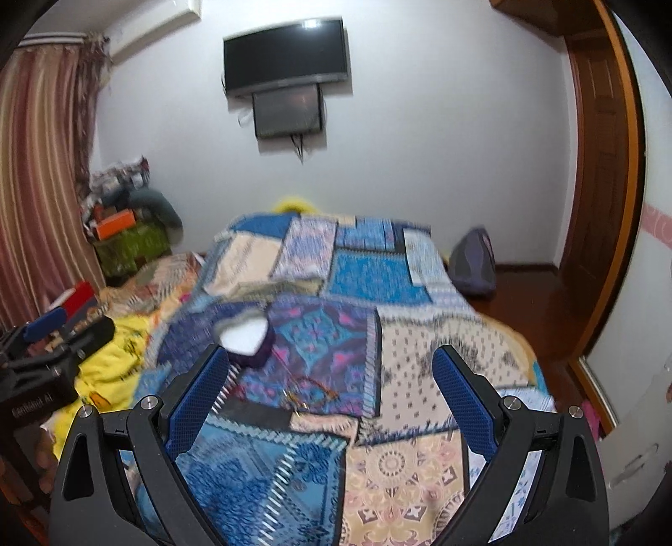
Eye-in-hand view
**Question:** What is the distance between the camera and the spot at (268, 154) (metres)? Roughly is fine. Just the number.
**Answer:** 1.43

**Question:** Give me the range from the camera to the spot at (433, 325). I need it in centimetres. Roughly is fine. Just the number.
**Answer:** 43

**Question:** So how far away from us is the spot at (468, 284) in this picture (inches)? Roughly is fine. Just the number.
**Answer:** 53

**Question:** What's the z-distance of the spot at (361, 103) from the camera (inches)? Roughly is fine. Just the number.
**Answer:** 49

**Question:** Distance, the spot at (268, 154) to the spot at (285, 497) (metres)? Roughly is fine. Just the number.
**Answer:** 1.60

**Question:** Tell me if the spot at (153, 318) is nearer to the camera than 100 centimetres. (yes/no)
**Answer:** Yes

